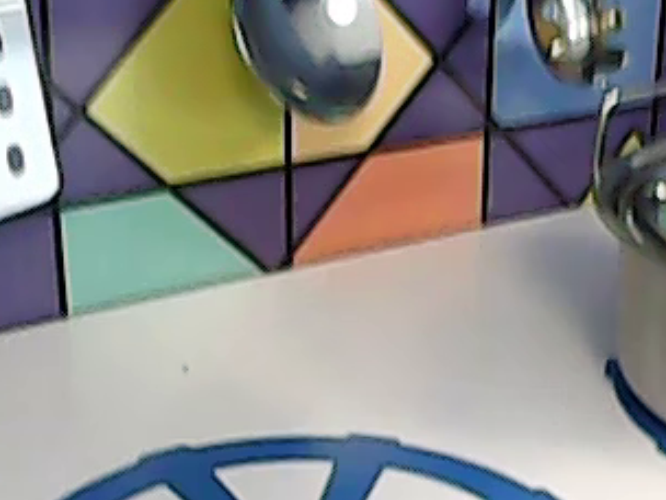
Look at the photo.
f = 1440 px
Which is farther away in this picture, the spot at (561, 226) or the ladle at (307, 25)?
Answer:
the spot at (561, 226)
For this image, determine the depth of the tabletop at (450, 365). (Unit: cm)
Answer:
30.7 cm
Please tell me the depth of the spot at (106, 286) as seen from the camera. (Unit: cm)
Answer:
33.0 cm
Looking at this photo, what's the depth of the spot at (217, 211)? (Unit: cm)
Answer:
34.2 cm
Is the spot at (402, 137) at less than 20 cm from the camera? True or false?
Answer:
false
